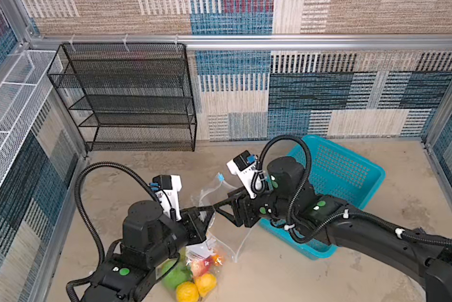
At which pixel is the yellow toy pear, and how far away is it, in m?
(187, 292), 0.852 m
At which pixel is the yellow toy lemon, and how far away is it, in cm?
(206, 283), 87.7 cm
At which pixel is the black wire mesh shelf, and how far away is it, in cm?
(121, 96), 112.2 cm
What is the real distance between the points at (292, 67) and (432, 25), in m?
0.377
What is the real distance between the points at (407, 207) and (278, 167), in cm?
57.7
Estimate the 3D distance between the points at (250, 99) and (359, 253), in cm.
55.9
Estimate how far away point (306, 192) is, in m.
0.674
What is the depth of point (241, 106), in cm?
115.8
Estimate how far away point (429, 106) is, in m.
1.171
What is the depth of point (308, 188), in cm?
67.5
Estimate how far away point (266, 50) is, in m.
1.016
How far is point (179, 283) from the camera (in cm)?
87.1
